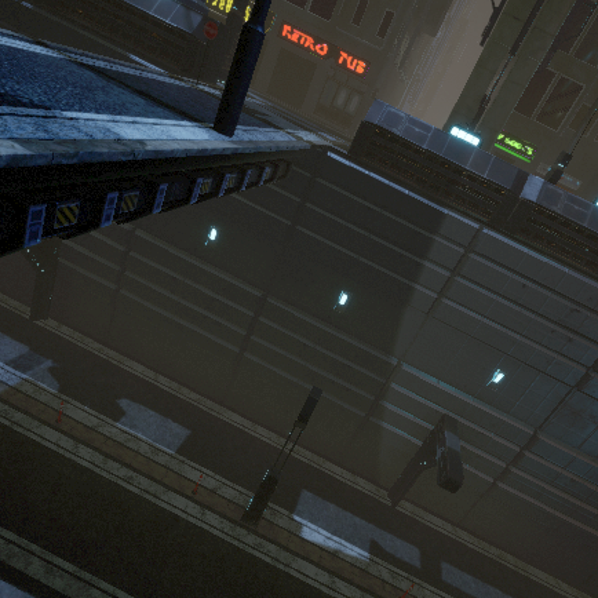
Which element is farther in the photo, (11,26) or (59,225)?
(11,26)

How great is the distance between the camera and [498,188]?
1472 cm

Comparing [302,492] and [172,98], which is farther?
[302,492]

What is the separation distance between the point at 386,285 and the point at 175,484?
10.4 m

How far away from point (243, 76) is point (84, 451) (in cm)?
1354

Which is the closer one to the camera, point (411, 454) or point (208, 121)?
point (208, 121)

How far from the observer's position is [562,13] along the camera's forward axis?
15.7 m

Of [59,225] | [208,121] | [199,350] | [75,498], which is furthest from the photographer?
[199,350]

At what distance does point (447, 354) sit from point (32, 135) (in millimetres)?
15176

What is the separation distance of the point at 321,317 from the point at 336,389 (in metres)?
3.16

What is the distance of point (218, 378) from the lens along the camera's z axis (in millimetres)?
19849

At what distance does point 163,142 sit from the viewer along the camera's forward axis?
20.3 ft

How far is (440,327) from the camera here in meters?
16.4

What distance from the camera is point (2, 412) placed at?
1582 cm

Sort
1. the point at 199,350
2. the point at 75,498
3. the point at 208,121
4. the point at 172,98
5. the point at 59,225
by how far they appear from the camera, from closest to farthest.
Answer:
the point at 59,225 < the point at 208,121 < the point at 172,98 < the point at 75,498 < the point at 199,350

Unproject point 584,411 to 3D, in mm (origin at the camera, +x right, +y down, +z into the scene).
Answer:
(10861, 4267, 15889)

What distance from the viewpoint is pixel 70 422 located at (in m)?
16.5

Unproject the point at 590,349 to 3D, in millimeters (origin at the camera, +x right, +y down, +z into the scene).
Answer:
(10362, 1798, 14937)

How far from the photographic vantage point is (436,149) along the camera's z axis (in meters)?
14.9

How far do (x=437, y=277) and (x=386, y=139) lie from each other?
5108mm

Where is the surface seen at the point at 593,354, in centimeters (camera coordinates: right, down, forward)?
(1049, 200, 1497)

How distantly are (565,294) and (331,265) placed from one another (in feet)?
26.9

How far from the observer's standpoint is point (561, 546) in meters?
18.0
